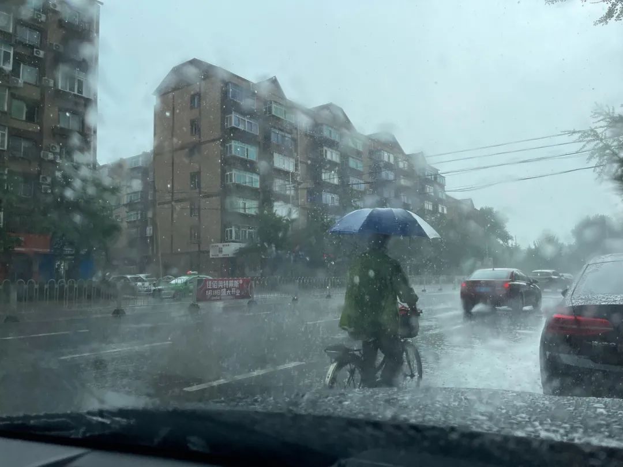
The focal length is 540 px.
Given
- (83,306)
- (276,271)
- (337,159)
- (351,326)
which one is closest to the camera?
(351,326)

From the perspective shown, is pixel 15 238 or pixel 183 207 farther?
pixel 183 207

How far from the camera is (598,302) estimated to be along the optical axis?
3.94 metres

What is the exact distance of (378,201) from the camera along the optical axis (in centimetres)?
3431

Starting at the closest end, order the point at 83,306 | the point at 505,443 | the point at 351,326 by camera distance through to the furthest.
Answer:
1. the point at 505,443
2. the point at 351,326
3. the point at 83,306

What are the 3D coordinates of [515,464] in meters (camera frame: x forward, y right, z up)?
(1.31, 0.49, -0.56)

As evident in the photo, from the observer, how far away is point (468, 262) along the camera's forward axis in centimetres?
5184

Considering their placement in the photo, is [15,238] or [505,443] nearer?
[505,443]

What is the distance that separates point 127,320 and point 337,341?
658cm

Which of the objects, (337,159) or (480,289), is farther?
(337,159)

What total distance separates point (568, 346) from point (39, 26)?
29450 mm

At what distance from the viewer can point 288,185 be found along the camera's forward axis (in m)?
36.7

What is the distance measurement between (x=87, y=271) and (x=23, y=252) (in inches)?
126

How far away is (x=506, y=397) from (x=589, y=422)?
53 centimetres

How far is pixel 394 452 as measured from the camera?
1418 millimetres

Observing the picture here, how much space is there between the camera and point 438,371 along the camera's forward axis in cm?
662

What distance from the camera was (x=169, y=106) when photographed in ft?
100

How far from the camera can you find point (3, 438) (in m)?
1.96

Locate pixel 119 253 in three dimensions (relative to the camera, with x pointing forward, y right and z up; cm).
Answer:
(4122, -1464, -151)

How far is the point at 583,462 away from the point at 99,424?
1.46 metres

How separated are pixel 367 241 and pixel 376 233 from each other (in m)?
0.15

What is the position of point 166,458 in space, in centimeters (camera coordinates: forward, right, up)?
(165, -44, -68)

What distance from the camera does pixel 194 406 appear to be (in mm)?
1848
